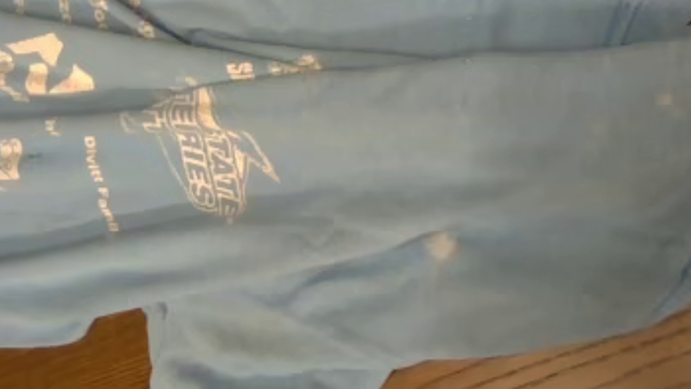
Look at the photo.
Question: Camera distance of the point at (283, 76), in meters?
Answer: About 0.303 m

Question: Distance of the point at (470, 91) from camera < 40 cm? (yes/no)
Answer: Yes

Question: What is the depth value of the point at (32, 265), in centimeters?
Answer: About 39.2 cm

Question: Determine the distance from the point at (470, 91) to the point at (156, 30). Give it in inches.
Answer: About 6.3 in

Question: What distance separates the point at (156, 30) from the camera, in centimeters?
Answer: About 32.0 cm

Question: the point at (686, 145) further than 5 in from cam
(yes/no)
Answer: Yes

